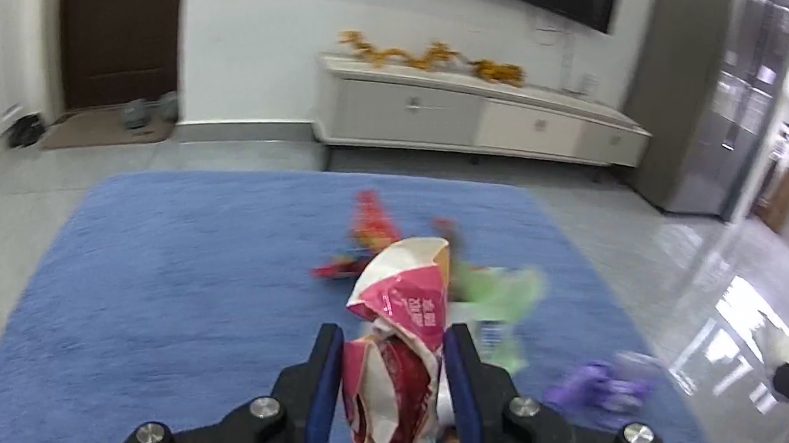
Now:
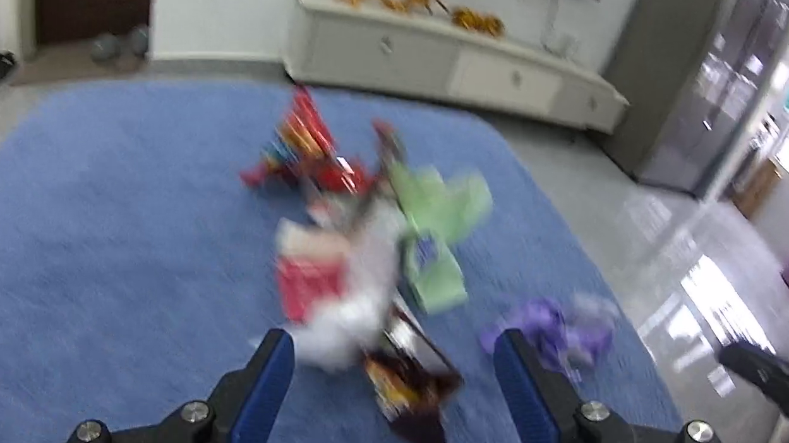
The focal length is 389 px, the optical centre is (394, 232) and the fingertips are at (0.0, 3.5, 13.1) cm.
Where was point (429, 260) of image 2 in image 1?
[498, 343]
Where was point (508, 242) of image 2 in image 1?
[554, 306]
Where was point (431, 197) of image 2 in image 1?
[493, 287]
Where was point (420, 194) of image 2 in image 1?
[482, 284]
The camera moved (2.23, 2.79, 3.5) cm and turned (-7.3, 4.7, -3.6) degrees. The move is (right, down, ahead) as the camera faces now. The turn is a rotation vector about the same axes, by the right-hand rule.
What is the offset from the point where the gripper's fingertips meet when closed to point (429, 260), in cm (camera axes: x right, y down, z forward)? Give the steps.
Same point in image 1: (498, 343)
Lens distortion: too large to triangulate
Depth by eye: about 24.6 cm
Right of the camera = (x - centre x) * depth / focal length = (429 - 394) * 24.6 / 389 = 2.2 cm
Down from the camera = (y - centre y) * depth / focal length = (260 - 232) * 24.6 / 389 = 1.8 cm
From the fingertips = (right, down, depth) - fingertips = (2.2, 1.8, 24.6) - (0.0, 3.5, 13.1) = (2.2, -1.7, 11.5) cm
Is that point where the fingertips would close? no
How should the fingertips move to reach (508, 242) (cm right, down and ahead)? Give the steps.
Same point in image 1: (554, 306)
Lens distortion: too large to triangulate
Depth by eye: about 32.5 cm
Right of the camera: about 9.7 cm
Down from the camera: about 0.8 cm
From the fingertips = (right, down, depth) - fingertips = (9.7, 0.8, 32.5) - (0.0, 3.5, 13.1) = (9.7, -2.7, 19.4) cm
Is that point where the fingertips would close? no
